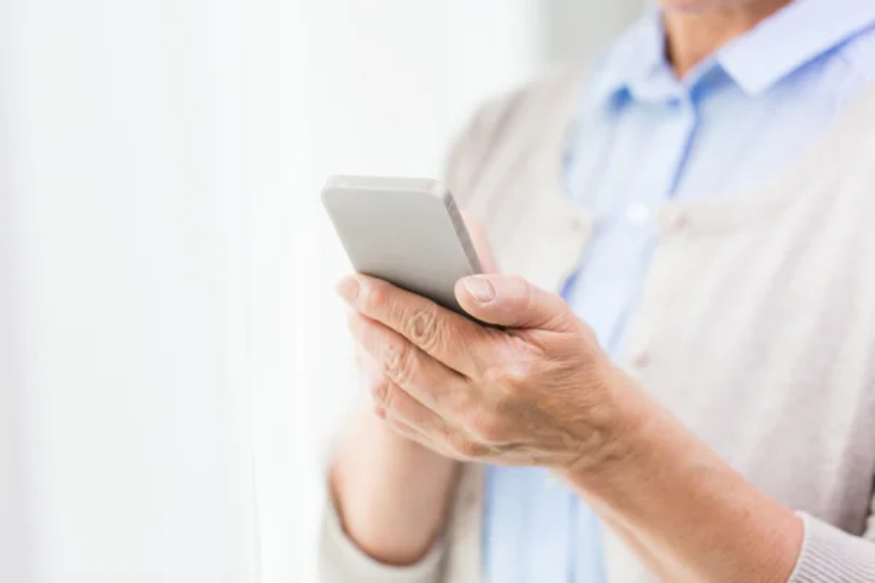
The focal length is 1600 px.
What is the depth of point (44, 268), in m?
0.812
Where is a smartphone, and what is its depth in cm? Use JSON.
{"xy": [403, 233], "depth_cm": 76.0}
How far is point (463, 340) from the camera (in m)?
0.771
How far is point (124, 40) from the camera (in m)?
0.834
